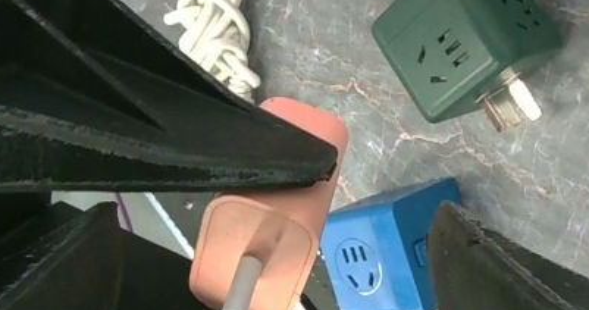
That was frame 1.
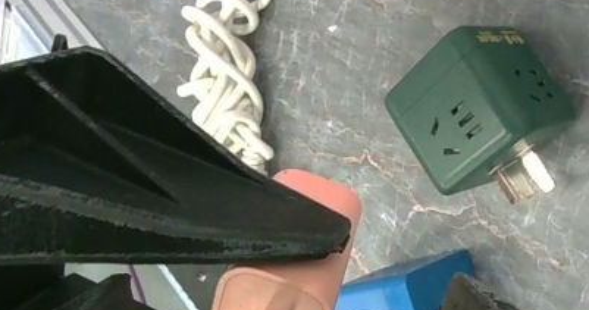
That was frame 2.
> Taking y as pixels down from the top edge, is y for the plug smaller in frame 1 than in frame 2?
Yes.
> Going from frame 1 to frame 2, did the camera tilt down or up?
Up.
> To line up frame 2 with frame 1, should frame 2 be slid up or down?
Up.
